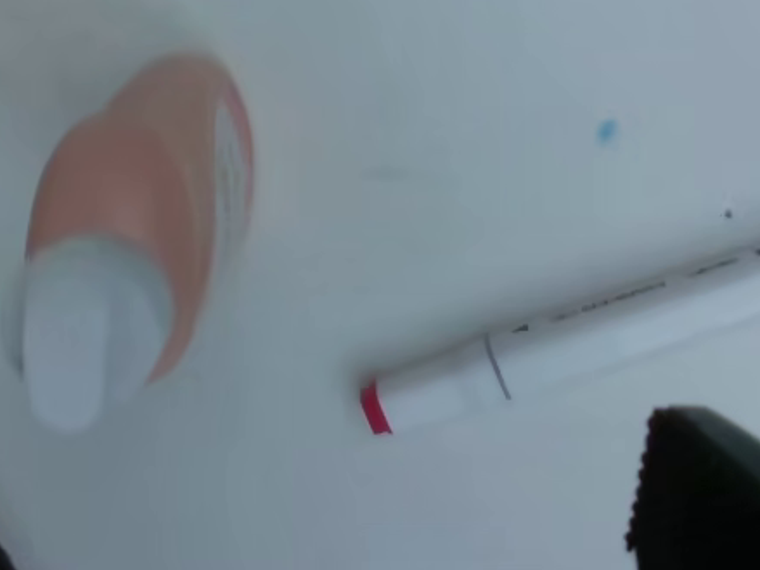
alignment move for the pink bottle? Answer in a sentence.
=> The planar move that aligns the end effector with the pink bottle is 2.3 cm left and 0.5 cm up.
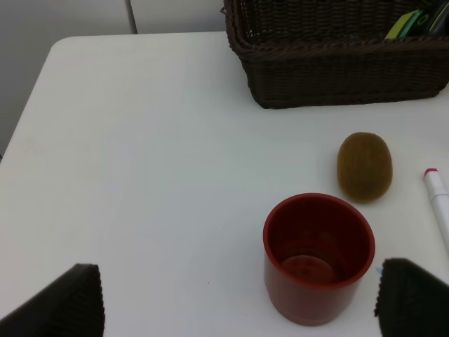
alignment move for the dark basket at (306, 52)? Answer in a sentence.
=> The planar move that aligns the end effector with the dark basket is 8.1 cm right and 1.4 cm up.
